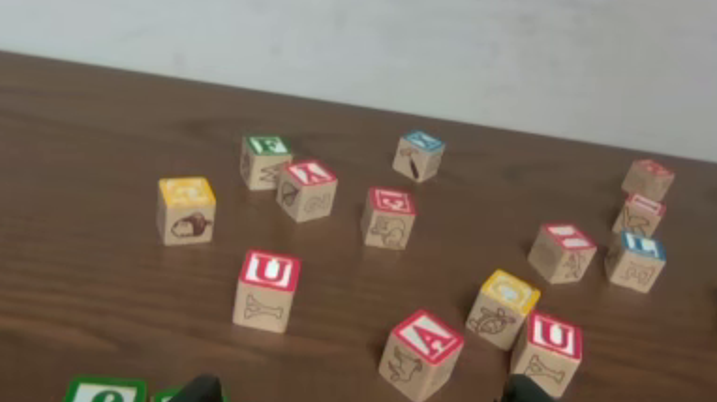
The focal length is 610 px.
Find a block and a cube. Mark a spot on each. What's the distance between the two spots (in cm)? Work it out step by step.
Block: at (423, 346), depth ≈ 30.9 cm
Cube: at (507, 297), depth ≈ 35.7 cm
Offset across the image ≈ 5.7 cm
Depth offset = 35.7 - 30.9 = 4.8 cm
Distance = √(offset across the image² + depth offset²) = √(5.7² + 4.8²) = 7.5 cm
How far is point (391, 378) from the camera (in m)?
0.32
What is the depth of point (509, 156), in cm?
60.5
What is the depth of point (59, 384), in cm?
28.0
